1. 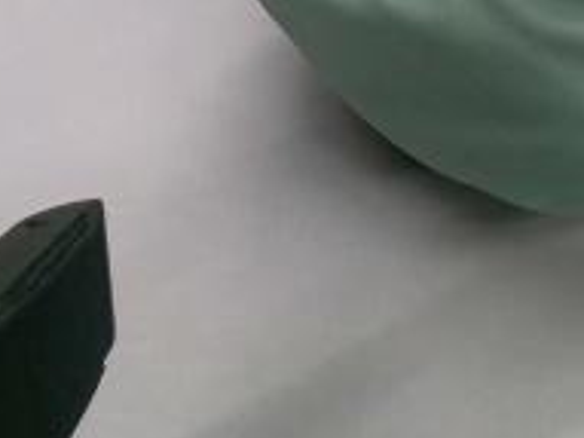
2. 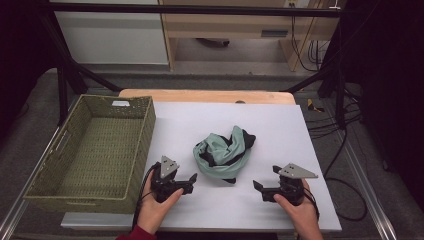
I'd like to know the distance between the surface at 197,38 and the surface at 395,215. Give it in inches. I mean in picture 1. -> The estimated distance from the surface at 395,215 to the surface at 197,38 is 3.7 in.
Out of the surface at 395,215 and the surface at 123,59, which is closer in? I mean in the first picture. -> The nearer to the camera, of the surface at 395,215 and the surface at 123,59, is the surface at 395,215.
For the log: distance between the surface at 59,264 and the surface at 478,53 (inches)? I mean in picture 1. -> From the surface at 59,264 to the surface at 478,53 it is 3.5 in.
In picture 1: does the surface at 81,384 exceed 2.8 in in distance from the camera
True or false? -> true
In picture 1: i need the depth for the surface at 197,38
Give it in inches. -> The distance between the lens and the surface at 197,38 is 8.6 in.
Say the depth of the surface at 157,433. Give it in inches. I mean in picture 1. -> The estimated depth of the surface at 157,433 from the camera is 5.6 in.
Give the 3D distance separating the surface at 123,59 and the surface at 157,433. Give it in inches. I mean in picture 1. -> The segment joining the surface at 123,59 and the surface at 157,433 has a length of 4.8 in.
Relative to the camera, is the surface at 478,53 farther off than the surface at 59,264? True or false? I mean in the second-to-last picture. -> true
